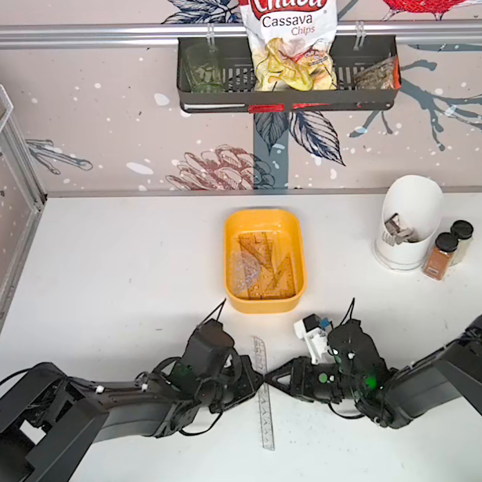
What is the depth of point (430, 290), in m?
1.058
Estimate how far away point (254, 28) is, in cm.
85.1
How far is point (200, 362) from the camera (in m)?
0.717
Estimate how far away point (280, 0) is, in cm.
81.7
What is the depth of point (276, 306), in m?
1.015
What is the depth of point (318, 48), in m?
0.881
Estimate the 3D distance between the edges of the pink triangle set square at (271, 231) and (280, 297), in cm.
16.0
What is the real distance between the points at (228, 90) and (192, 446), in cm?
63.7
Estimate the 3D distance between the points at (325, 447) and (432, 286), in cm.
41.1
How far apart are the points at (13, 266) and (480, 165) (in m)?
1.140
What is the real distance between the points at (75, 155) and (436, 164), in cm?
88.0
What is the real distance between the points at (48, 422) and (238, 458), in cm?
41.2
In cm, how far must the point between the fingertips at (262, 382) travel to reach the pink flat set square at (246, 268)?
26.0
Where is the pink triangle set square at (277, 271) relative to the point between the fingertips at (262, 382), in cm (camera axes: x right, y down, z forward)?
3.6, -18.7, 17.0
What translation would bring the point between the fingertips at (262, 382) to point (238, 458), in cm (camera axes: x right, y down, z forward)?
-4.0, 10.3, -7.7
